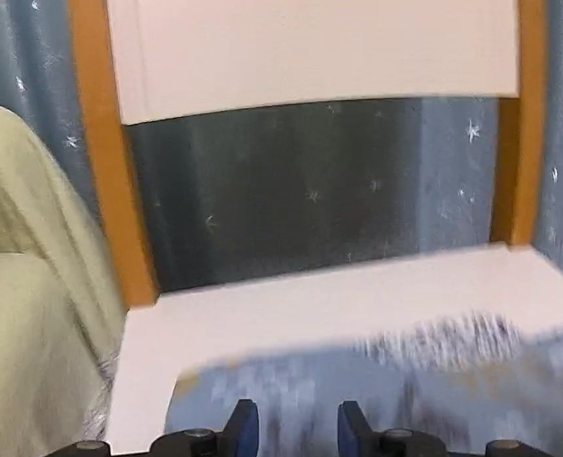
Q: Could you work out the distance between the spot at pixel (x=532, y=93) and the white chair seat at pixel (x=309, y=299)?
A: 27.5cm.
